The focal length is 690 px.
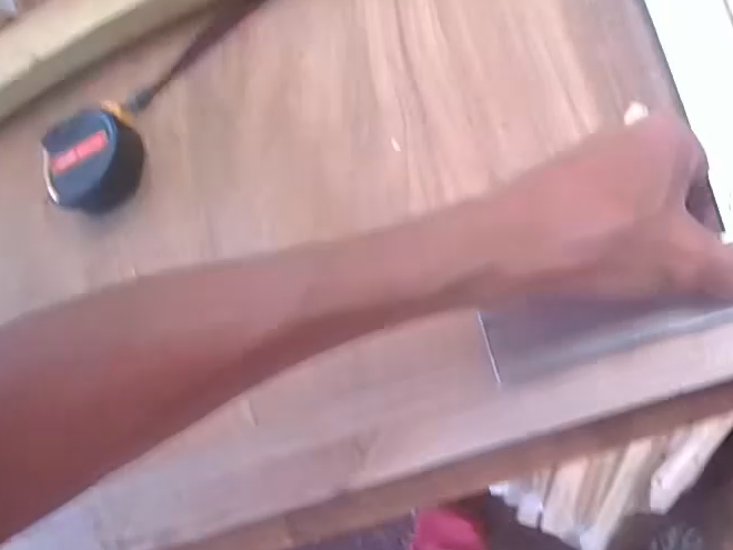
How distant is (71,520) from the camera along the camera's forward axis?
0.328 meters

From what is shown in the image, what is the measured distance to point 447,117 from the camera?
1.170ft

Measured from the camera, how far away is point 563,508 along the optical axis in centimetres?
107.2

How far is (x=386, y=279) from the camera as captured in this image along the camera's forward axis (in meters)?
0.210

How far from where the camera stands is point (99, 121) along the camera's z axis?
363 millimetres
